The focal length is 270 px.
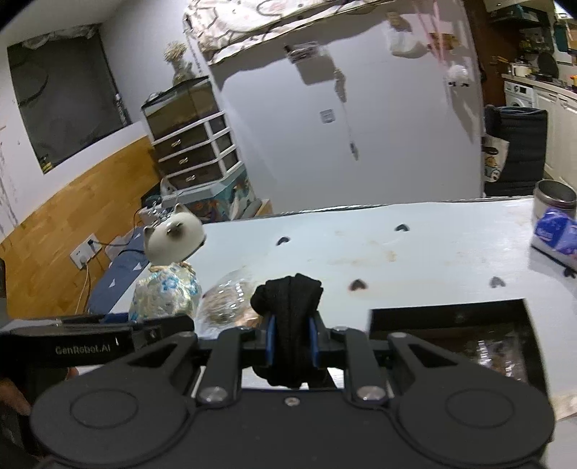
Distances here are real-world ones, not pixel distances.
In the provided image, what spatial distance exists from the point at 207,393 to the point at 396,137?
1202mm

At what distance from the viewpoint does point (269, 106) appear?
1.108 metres

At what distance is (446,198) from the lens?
1113 mm

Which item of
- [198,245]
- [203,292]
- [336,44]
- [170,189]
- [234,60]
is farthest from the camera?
[170,189]

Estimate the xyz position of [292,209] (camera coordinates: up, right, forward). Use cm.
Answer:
(21.9, -1.0, 142.9)

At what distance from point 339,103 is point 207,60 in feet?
2.164

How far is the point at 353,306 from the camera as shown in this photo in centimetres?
40.5

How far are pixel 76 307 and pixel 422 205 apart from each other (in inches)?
54.51

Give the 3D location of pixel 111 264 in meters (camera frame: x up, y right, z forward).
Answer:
(-0.063, -0.830, 1.011)

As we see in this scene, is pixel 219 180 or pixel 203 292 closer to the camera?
pixel 203 292

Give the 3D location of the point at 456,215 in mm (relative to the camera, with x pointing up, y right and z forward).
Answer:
(75, 345, 496)

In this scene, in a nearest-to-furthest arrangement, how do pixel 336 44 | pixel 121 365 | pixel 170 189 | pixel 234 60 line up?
1. pixel 121 365
2. pixel 336 44
3. pixel 234 60
4. pixel 170 189

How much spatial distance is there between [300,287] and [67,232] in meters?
1.305

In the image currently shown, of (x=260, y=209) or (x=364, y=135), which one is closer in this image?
(x=364, y=135)

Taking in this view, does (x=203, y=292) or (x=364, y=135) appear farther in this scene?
(x=364, y=135)

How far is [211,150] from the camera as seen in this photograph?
1087 mm

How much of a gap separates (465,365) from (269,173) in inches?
53.51

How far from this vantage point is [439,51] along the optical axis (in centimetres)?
71.4

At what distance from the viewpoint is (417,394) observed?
53mm

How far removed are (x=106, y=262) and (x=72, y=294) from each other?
9.89 inches

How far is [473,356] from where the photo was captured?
25.1 cm

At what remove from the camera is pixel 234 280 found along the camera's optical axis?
510mm

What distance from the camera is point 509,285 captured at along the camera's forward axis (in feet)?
1.061
